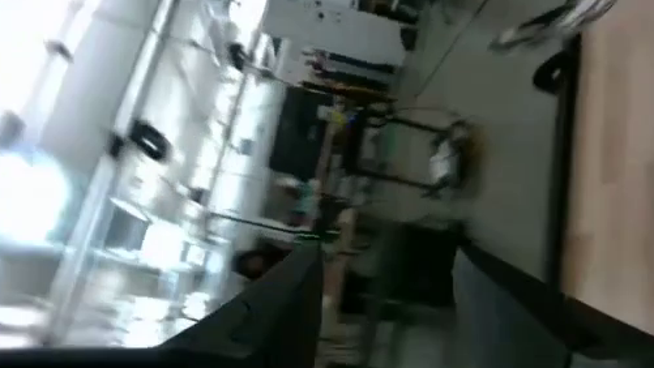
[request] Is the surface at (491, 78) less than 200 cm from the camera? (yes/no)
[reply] No
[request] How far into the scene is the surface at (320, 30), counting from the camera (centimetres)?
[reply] 572.5
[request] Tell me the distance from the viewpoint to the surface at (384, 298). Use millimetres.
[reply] 2875
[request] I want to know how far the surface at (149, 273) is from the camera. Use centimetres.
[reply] 419.5
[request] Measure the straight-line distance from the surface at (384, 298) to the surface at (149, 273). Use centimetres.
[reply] 250.0
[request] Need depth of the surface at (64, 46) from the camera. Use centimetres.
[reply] 305.3
